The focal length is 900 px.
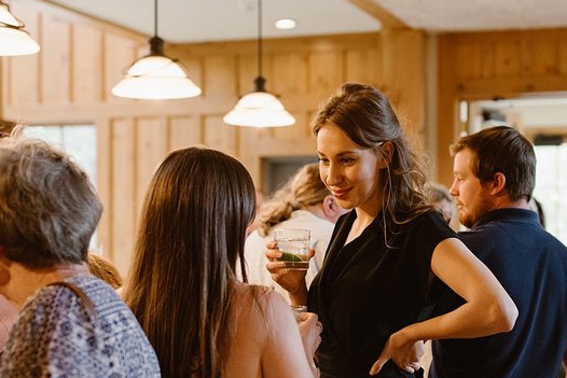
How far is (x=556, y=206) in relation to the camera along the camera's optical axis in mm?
13116

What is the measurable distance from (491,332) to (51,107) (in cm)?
793

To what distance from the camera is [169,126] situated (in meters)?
9.01

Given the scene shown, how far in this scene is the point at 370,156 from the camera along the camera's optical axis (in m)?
2.12

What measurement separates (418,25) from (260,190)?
2.23 m

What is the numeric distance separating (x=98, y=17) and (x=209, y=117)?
62.9 inches

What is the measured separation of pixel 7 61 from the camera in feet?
31.2

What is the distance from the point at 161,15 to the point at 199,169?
647 centimetres

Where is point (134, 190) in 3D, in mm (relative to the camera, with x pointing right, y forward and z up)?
(-1464, 9064, -16)

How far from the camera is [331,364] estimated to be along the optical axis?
2.07 meters

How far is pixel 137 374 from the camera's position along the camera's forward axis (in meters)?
1.29

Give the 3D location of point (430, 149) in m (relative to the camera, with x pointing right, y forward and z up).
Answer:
(1.24, 7.56, 0.34)

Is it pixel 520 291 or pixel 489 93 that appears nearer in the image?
pixel 520 291

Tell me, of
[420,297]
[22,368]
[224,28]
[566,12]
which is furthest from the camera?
[224,28]

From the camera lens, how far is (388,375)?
2.00 m

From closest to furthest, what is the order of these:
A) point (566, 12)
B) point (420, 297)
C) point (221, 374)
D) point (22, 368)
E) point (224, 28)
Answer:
point (22, 368) → point (221, 374) → point (420, 297) → point (566, 12) → point (224, 28)

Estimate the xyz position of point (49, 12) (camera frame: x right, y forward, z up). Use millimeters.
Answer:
(-1862, 7477, 1404)

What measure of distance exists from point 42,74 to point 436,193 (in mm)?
6424

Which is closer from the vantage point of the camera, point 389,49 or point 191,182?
point 191,182

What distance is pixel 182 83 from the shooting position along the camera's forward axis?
14.4 ft

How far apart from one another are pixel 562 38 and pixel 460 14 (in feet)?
3.36

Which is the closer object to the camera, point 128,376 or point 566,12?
point 128,376

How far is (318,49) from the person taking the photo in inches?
337
